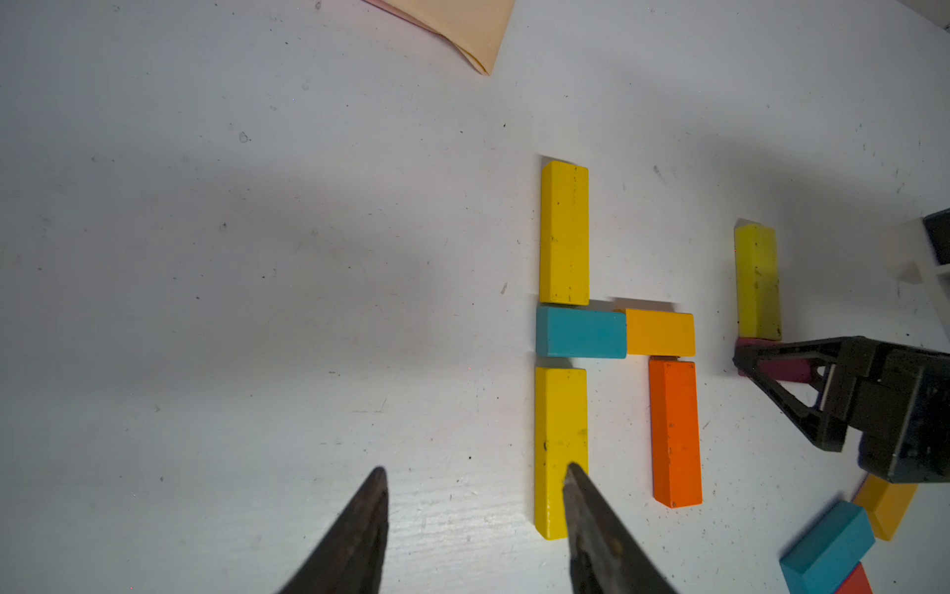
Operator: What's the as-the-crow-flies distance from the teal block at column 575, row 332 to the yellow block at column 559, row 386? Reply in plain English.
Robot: About 3.3 centimetres, straight-line.
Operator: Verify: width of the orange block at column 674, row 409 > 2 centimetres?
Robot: Yes
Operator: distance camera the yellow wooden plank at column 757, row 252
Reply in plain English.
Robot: I'd estimate 27.4 centimetres.
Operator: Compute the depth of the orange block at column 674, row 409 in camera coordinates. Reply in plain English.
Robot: Close to 22.9 centimetres.
